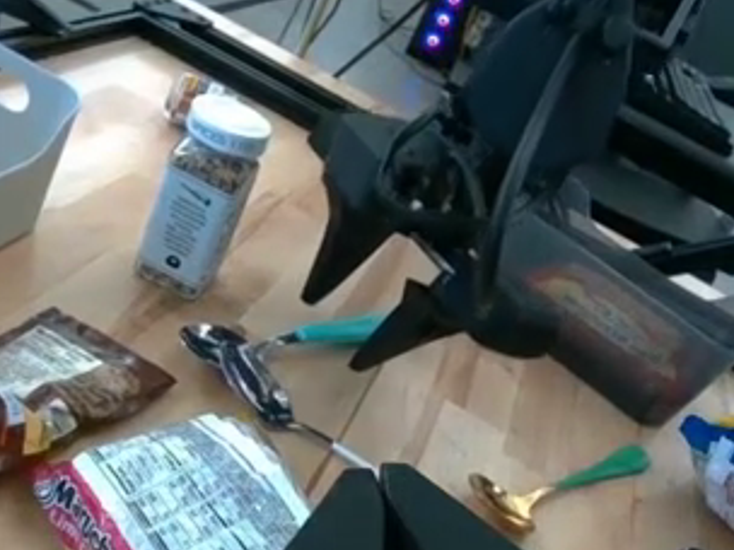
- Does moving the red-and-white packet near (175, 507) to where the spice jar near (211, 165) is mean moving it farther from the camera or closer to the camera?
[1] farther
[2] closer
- [1]
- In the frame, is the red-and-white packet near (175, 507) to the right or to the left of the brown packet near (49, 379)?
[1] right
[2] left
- [1]
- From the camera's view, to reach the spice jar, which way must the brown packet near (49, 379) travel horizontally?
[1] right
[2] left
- [1]
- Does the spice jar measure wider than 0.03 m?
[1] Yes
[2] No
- [1]
